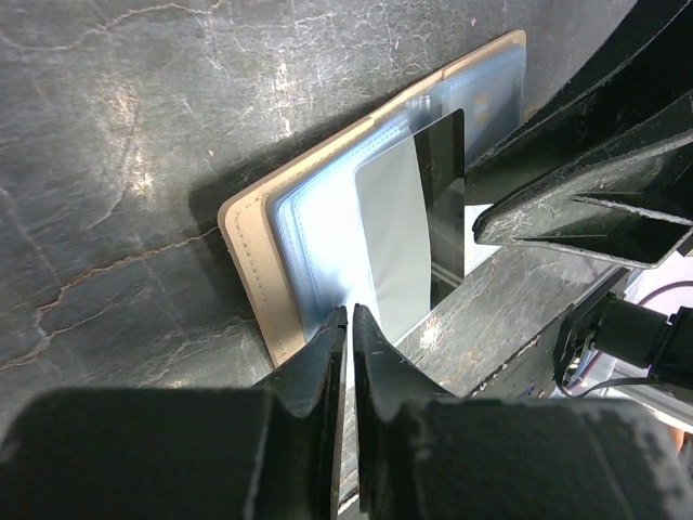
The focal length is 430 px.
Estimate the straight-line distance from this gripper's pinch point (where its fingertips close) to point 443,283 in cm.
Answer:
5.9

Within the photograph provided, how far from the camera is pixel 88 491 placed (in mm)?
29

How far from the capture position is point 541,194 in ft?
0.479

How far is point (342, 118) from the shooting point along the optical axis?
5.13 inches

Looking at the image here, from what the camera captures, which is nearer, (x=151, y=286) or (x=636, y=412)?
(x=636, y=412)

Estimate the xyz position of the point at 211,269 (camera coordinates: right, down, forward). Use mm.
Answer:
(-39, 2, 116)

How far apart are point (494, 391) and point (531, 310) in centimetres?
6.9

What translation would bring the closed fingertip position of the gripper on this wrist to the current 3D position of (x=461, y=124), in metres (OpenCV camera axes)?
(0.044, -0.073, 0.014)

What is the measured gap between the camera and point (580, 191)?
0.149 m

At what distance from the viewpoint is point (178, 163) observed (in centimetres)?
10.0

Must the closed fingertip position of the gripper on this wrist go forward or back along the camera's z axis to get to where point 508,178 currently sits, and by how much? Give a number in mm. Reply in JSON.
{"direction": "forward", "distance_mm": 25}

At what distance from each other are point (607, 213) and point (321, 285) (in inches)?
4.52

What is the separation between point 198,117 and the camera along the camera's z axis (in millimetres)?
100

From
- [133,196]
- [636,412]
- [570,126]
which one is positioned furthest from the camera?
[570,126]

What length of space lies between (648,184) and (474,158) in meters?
0.064

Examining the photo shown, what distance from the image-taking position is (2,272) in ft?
0.271

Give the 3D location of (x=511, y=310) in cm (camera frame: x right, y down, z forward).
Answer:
(11.0, 3.4, 29.4)

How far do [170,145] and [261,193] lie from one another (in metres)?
0.025

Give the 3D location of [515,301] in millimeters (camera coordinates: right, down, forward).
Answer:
(114, 28, 296)

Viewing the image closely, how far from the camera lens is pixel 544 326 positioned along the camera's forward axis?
36.7 cm

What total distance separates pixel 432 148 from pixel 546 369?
33.7 centimetres

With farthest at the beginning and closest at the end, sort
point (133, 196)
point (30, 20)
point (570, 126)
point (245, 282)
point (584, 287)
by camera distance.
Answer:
point (584, 287)
point (570, 126)
point (245, 282)
point (133, 196)
point (30, 20)

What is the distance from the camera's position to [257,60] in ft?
0.344

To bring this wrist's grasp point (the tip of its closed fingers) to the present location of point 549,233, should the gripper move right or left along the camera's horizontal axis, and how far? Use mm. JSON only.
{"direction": "right", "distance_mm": 78}

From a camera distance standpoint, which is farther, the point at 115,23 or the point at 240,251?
the point at 240,251

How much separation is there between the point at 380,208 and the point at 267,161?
0.142 ft

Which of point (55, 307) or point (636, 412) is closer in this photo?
point (636, 412)
